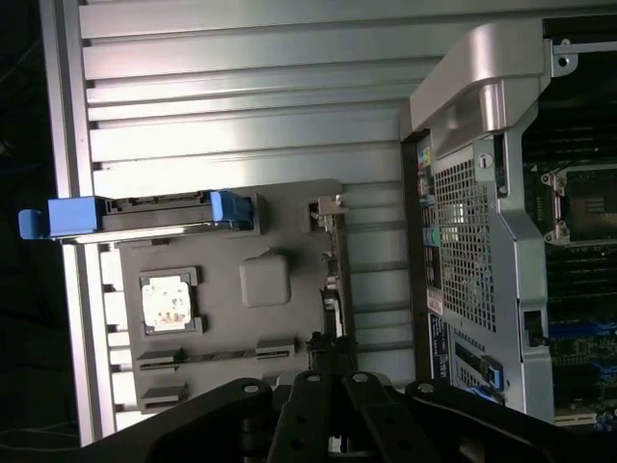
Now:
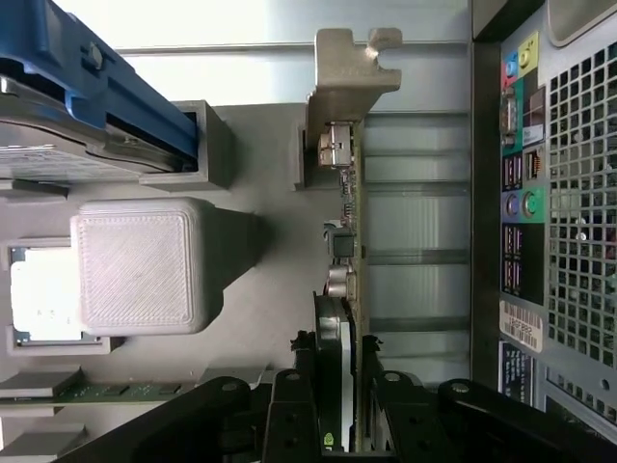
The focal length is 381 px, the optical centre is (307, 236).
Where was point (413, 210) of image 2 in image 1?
[374, 240]
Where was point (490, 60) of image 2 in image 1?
[411, 152]
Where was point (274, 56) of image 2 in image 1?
[287, 153]
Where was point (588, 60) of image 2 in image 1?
[449, 169]
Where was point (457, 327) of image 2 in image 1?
[404, 307]
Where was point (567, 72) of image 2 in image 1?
[441, 172]
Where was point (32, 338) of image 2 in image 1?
[155, 329]
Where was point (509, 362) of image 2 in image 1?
[434, 324]
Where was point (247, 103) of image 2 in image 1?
[272, 182]
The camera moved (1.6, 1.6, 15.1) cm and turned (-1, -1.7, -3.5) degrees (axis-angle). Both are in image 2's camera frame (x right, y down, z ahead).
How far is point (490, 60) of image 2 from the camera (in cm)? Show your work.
Match in image 1: (411, 152)
Lens distortion: small
Corrected for the turn = (411, 152) rotated by (1, 1.7, 3.5) degrees = (429, 151)
Shift in y = 151 - 60 = 91 px
Pixels from centre = 151 - 236 = -85 px
Depth = (focal length * move down - pixels from centre * move ahead) / shift = (381 * 1.6 - (-85) * 15.1) / 91 = (609.6 - (-1283.5)) / 91 = 1893.1 / 91 = 20.8 cm
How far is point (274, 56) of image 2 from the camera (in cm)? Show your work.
Match in image 1: (287, 153)
Lens distortion: small
Corrected for the turn = (287, 153) rotated by (1, 1.7, 3.5) degrees = (304, 145)
Shift in y = 145 - 56 = 89 px
Pixels from centre = 145 - 236 = -91 px
Depth = (focal length * move down - pixels from centre * move ahead) / shift = (381 * 1.6 - (-91) * 15.1) / 89 = (609.6 - (-1374.1)) / 89 = 1983.7 / 89 = 22.3 cm
